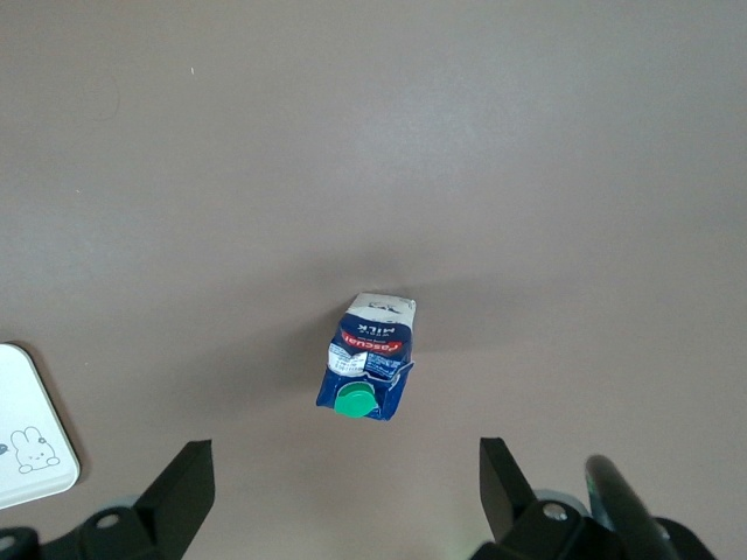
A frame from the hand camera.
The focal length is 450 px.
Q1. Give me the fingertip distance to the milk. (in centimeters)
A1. About 21.1 centimetres from the milk.

